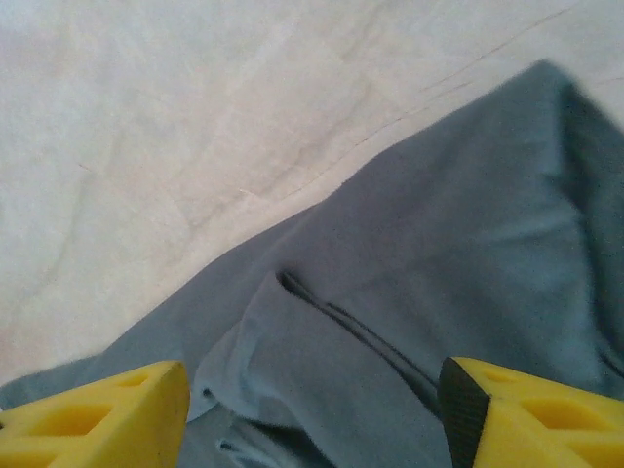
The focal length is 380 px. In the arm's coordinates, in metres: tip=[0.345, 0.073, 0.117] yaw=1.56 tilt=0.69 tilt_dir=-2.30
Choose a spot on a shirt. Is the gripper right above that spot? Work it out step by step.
Shirt: at (391, 312)
Spot straight below the gripper: (417, 311)
Offset right in the image ≈ -0.012 m
Offset up in the image ≈ -0.001 m
Image right, in the arm's axes = (cos(yaw), sin(yaw)) = (cos(1.56), sin(1.56)) = (0.011, 1.000)
Image up, in the arm's axes = (-sin(yaw), cos(yaw)) = (-1.000, 0.011)
Move = offset right × image right + offset up × image up = -0.012 × (0.011, 1.000) + (-0.001) × (-1.000, 0.011) = (0.001, -0.012) m
New position = tip + move = (0.345, 0.073) + (0.001, -0.012) = (0.346, 0.061) m
Distance to move = √(0.001² + (-0.012)²) = 0.012 m
Lined up (within 0.02 m)? 0.012 < 0.02, so yes
